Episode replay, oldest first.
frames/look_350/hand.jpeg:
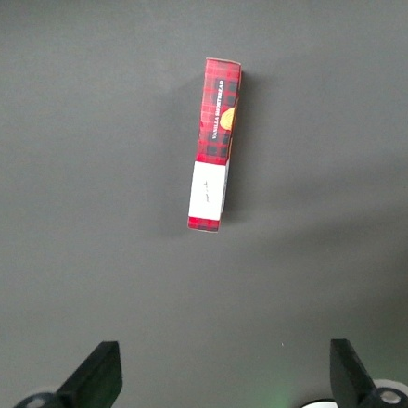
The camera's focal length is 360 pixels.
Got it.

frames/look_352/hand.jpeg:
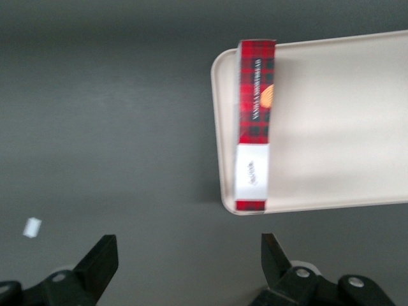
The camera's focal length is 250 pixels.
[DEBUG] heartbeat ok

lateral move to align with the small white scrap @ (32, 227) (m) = 0.307 to the left
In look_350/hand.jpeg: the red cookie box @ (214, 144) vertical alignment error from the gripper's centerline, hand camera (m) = 0.105 up
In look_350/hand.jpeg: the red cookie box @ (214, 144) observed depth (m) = 0.445
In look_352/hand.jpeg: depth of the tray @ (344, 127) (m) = 0.397
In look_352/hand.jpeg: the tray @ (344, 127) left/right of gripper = right
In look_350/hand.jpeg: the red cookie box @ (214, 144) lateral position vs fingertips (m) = 0.029 to the left
